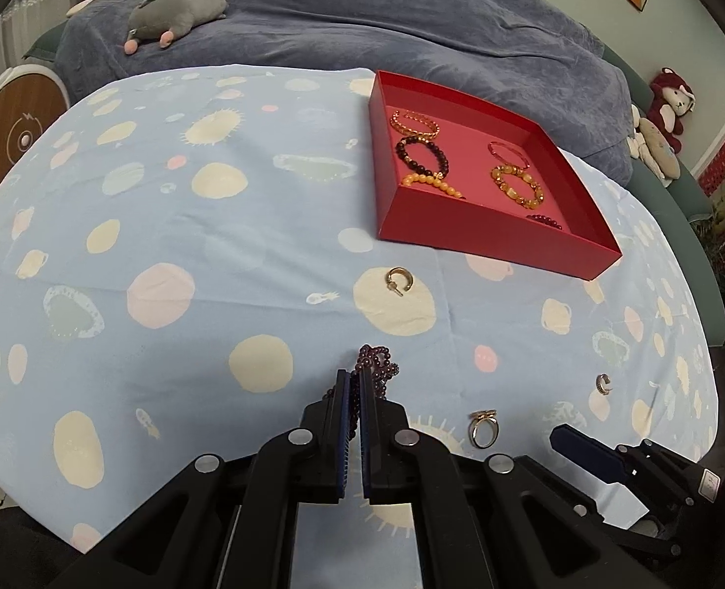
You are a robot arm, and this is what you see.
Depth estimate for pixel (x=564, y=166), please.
About 0.290 meters
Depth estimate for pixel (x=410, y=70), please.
About 0.672 meters
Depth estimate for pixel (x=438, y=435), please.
About 0.152 meters
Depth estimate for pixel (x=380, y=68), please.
About 0.663 meters
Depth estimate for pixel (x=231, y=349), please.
About 0.152 meters
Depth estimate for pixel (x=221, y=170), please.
About 0.217 meters
